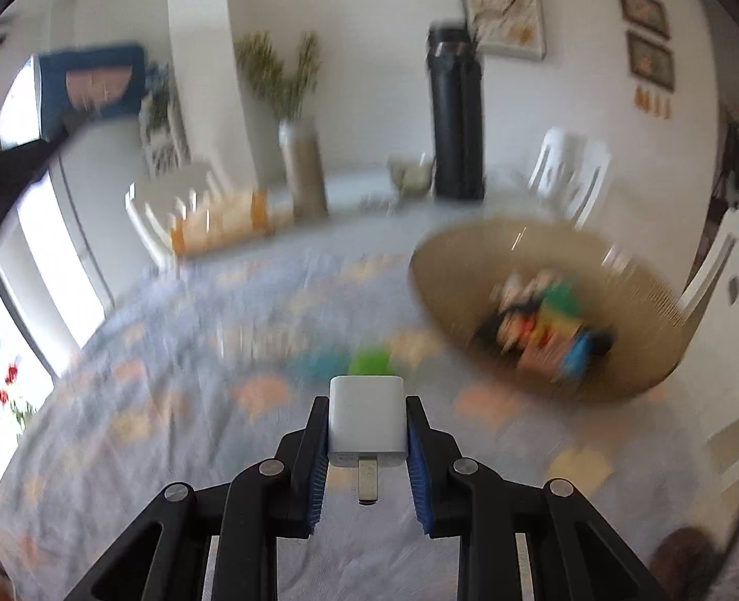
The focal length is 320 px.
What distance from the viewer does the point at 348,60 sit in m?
0.817

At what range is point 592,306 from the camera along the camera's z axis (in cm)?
28.3

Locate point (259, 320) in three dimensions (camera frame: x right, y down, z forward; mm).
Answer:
(-124, 21, 346)

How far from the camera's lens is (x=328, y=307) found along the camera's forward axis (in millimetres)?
353

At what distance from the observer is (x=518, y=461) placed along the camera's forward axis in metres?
0.182

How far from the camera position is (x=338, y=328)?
322 mm

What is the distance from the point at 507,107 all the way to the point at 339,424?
1.122 m

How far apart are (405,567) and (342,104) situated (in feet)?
3.695

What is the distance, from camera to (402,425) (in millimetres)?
101

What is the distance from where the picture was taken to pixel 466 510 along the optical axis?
62mm

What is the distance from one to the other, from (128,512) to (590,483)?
347mm

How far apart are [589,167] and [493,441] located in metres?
0.695

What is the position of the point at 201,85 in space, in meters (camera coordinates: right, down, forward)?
(-0.524, -0.699, 0.738)

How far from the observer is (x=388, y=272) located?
406 mm

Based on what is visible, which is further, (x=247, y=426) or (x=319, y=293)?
(x=319, y=293)

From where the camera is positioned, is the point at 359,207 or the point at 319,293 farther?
the point at 359,207

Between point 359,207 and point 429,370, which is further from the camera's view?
point 359,207

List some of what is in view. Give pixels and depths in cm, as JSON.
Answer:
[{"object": "white plug adapter", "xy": [366, 419], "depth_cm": 10.2}, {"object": "floral tablecloth", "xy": [152, 423], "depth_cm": 22.9}]
